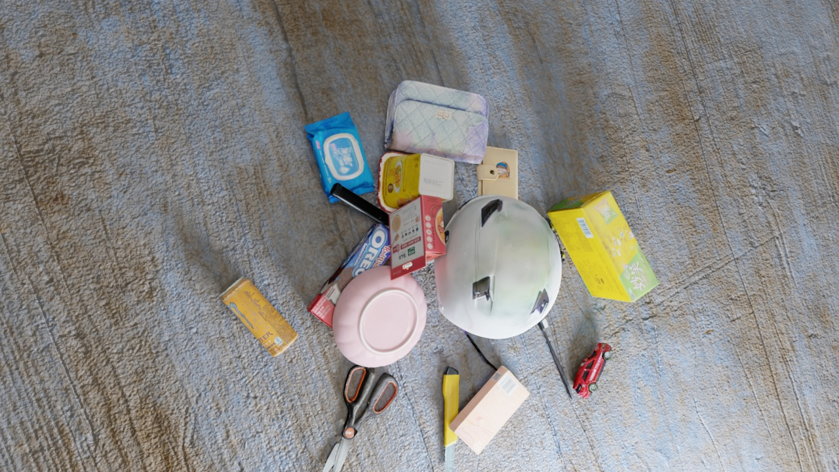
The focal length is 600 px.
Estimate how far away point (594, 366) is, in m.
1.20
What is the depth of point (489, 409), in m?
1.15
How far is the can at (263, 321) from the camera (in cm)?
105.4
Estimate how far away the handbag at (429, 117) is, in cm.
115.1
